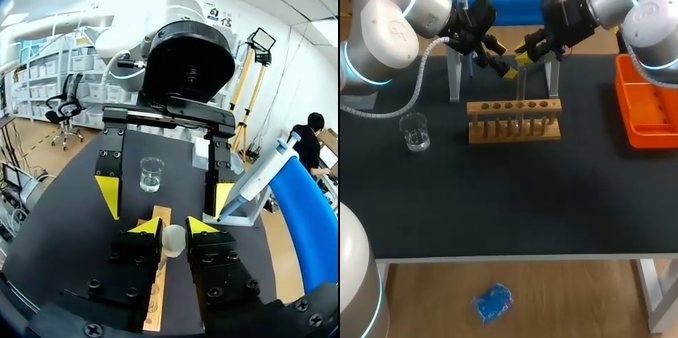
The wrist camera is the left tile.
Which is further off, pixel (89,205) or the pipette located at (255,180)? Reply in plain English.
I'd go with pixel (89,205).
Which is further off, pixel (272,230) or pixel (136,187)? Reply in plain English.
I'd go with pixel (272,230).
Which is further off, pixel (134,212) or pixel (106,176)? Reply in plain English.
I'd go with pixel (134,212).
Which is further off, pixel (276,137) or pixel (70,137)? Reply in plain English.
I'd go with pixel (276,137).
